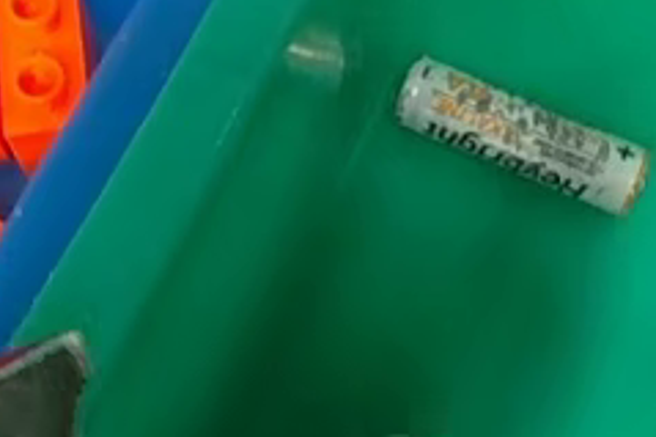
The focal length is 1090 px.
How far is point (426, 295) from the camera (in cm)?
20.7
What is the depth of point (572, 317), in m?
0.21
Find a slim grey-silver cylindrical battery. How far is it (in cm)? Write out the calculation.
Location: (448, 105)
Opposite edges: (402, 86), (639, 186)
Apparent span = √((639 - 402)² + (186 - 86)²) = 257 px
True span ≈ 4.9 cm
Depth = focal length · true span / apparent span = 1090 · 4.9 / 257 = 20.8 cm
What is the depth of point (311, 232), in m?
0.20
